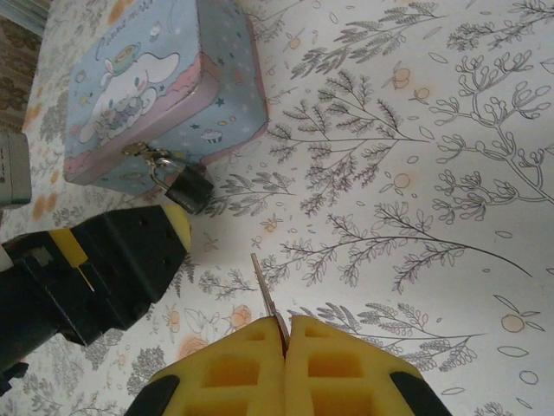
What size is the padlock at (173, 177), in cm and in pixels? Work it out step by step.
Physical span ≈ 5.4 cm
Edge pixels: (151, 162), (207, 202)
Span in pixels = sqrt((207 - 151)^2 + (202 - 162)^2) = 69 px
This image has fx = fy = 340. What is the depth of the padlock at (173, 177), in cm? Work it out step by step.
Depth = focal length * physical span / span in pixels = 340 * 5.4 / 69 = 26.6 cm
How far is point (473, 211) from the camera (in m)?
0.17
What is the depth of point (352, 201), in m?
0.21
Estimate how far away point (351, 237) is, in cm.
21.0
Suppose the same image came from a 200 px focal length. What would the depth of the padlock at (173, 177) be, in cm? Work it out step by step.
Depth = focal length * physical span / span in pixels = 200 * 5.4 / 69 = 15.7 cm
